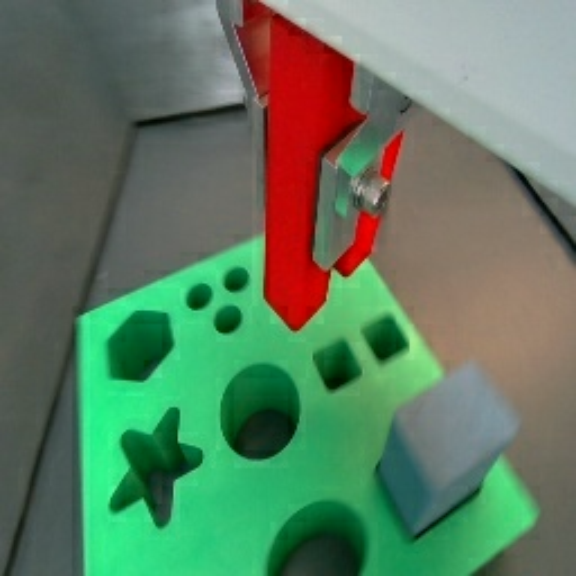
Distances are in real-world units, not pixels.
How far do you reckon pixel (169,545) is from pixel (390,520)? about 4.7 inches
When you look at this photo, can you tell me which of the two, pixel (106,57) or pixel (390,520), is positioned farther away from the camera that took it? pixel (106,57)
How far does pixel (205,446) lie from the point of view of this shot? about 8.6 inches
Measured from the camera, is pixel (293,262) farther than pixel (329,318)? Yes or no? no
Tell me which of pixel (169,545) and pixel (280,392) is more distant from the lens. pixel (280,392)
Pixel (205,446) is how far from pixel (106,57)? about 20.1 inches
